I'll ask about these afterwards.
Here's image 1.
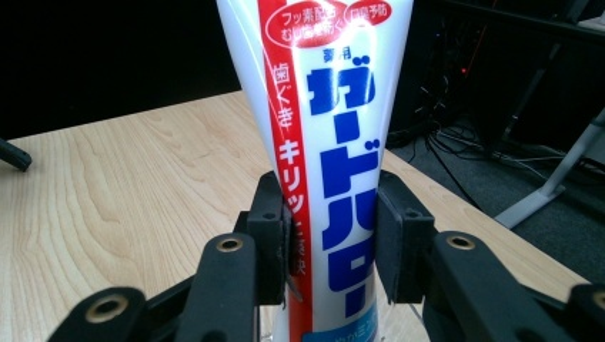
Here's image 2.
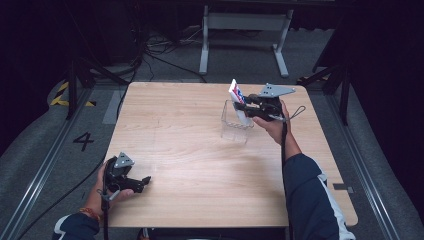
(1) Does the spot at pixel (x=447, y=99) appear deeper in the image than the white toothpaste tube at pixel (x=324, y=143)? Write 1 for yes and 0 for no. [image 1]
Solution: 1
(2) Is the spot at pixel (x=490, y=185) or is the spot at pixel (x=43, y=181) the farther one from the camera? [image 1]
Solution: The spot at pixel (x=490, y=185)
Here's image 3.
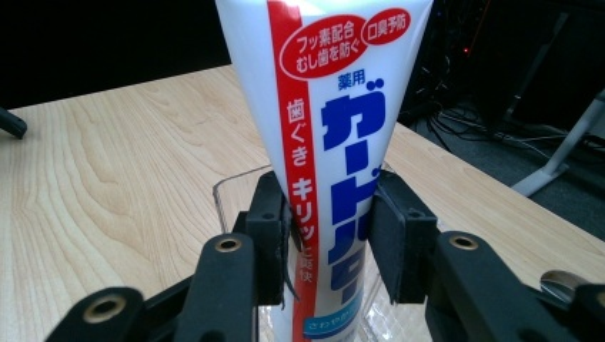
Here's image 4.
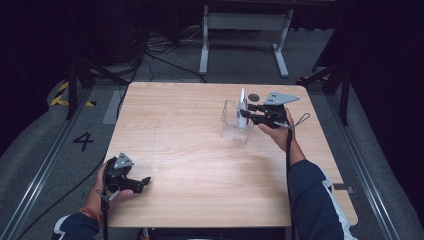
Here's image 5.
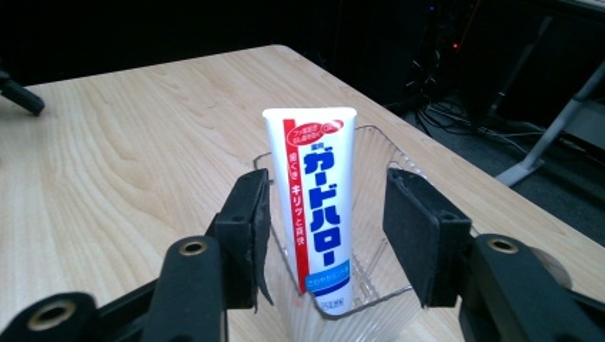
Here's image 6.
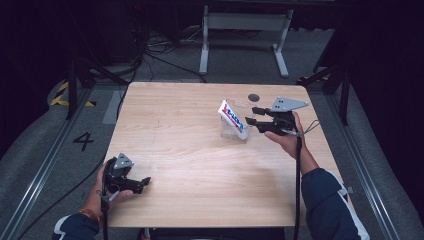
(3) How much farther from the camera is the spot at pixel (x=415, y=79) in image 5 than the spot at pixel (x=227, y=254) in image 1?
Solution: 169.2 cm
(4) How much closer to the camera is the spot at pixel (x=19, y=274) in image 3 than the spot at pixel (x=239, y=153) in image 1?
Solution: 18.5 cm
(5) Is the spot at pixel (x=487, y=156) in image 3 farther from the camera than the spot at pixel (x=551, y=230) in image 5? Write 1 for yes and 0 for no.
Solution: 1
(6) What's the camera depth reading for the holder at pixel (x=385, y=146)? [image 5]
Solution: About 21.6 cm
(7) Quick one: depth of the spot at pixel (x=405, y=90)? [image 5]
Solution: About 168.9 cm
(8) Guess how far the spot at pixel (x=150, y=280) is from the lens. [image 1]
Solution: About 26.1 cm
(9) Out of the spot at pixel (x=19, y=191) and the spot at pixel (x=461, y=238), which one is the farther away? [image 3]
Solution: The spot at pixel (x=19, y=191)
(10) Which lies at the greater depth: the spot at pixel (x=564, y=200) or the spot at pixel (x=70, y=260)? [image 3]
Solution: The spot at pixel (x=564, y=200)
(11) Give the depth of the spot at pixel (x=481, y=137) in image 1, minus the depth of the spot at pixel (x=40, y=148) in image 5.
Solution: 146.5 cm
